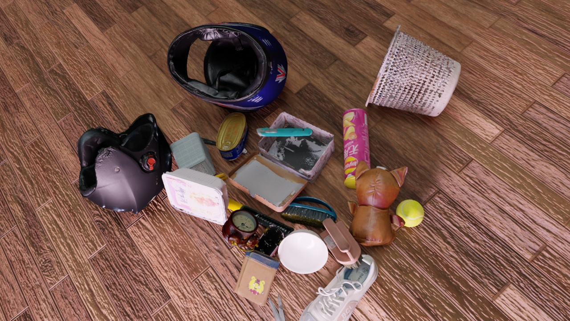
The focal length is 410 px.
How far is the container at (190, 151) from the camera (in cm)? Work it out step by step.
Opposite edges: (192, 132), (212, 175)
Real size parallel to the image plane ~ 13.1 cm
Apparent size = sqrt((212 - 192)**2 + (175 - 132)**2) = 47 px
Distance = focal length * real size / apparent size = 410 * 13.1 / 47 = 114.3 cm
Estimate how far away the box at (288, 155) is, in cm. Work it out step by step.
Opposite edges: (313, 125), (253, 197)
Real size parallel to the image plane ~ 25.1 cm
Apparent size = sqrt((313 - 253)**2 + (197 - 125)**2) = 94 px
Distance = focal length * real size / apparent size = 410 * 25.1 / 94 = 109.5 cm
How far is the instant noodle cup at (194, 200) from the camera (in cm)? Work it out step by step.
Opposite edges: (162, 181), (228, 203)
Real size parallel to the image plane ~ 17.7 cm
Apparent size = sqrt((228 - 162)**2 + (203 - 181)**2) = 70 px
Distance = focal length * real size / apparent size = 410 * 17.7 / 70 = 103.7 cm
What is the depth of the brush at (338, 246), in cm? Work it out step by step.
Opposite edges: (324, 219), (357, 266)
Real size parallel to the image plane ~ 13.0 cm
Apparent size = sqrt((357 - 324)**2 + (266 - 219)**2) = 57 px
Distance = focal length * real size / apparent size = 410 * 13.0 / 57 = 93.5 cm
